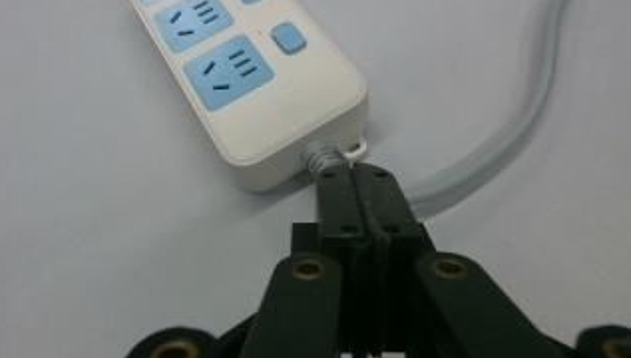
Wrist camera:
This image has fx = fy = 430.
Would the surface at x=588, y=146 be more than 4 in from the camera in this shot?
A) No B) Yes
B
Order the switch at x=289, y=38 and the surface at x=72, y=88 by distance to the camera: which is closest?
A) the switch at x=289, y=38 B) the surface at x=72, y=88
A
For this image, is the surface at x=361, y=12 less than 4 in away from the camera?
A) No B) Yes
A
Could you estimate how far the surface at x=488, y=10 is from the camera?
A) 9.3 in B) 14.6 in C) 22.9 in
A
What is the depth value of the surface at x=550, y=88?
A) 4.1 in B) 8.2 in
B
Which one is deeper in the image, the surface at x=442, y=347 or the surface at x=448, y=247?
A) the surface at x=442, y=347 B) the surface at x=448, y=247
B
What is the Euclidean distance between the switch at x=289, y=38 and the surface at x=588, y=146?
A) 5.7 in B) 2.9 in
A
